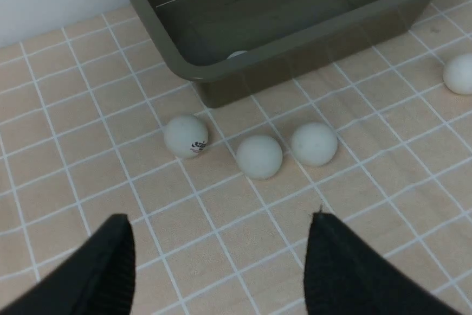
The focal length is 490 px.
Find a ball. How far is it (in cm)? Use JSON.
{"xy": [258, 153], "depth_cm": 41.2}
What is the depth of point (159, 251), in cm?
40.4
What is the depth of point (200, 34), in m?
0.541
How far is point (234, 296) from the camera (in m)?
0.379
